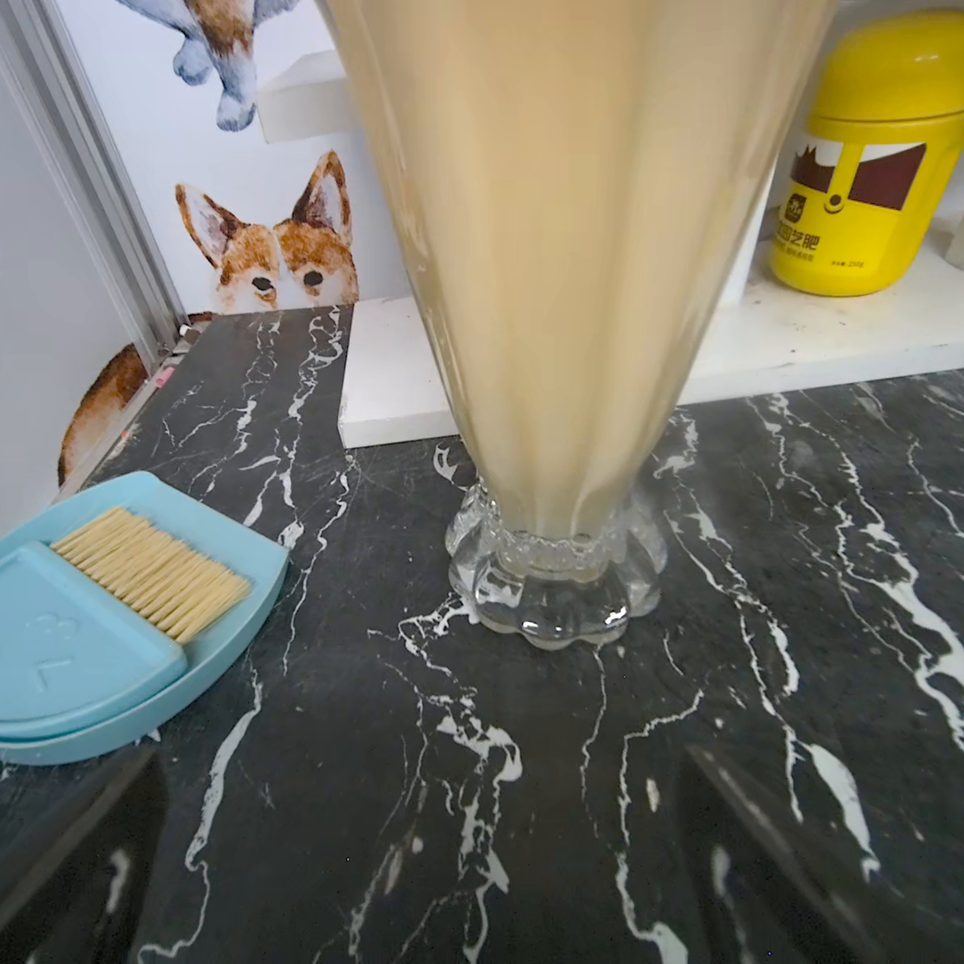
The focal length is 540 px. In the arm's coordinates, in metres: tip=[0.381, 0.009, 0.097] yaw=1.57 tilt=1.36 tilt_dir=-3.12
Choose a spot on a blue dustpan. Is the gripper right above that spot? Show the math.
Blue dustpan: pixel (69, 644)
Going straight down, the gripper lands at: (462, 920)
Gap right in the image ≈ -0.148 m
Gap up in the image ≈ 0.082 m
Image right, in the arm's axes = (cos(yaw), sin(yaw)) = (cos(1.57), sin(1.57)) = (0.001, 1.000)
Image up, in the arm's axes = (-sin(yaw), cos(yaw)) = (-1.000, 0.001)
Move = gap right · image right + gap up · image up = -0.148 · (0.001, 1.000) + 0.082 · (-1.000, 0.001) = (-0.082, -0.148) m
Goal = tip + move = (0.381, 0.009) + (-0.082, -0.148) = (0.299, -0.139) m
Distance to move = √((-0.082)² + (-0.148)²) = 0.169 m
Lined up (within 0.02 m)? 0.169 ≥ 0.02, so no
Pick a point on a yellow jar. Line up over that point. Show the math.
Yellow jar: pixel (871, 161)
Going straight down, the gripper lands at: (462, 920)
Gap right in the image ≈ 0.236 m
Gap up in the image ≈ 0.268 m
Image right, in the arm's axes = (cos(yaw), sin(yaw)) = (cos(1.57), sin(1.57)) = (0.001, 1.000)
Image up, in the arm's axes = (-sin(yaw), cos(yaw)) = (-1.000, 0.001)
Move = gap right · image right + gap up · image up = 0.236 · (0.001, 1.000) + 0.268 · (-1.000, 0.001) = (-0.268, 0.236) m
Goal = tip + move = (0.381, 0.009) + (-0.268, 0.236) = (0.113, 0.245) m
Distance to move = √((-0.268)² + 0.236²) = 0.357 m
Lined up before the move (within 0.02 m)? 0.357 ≥ 0.02, so no
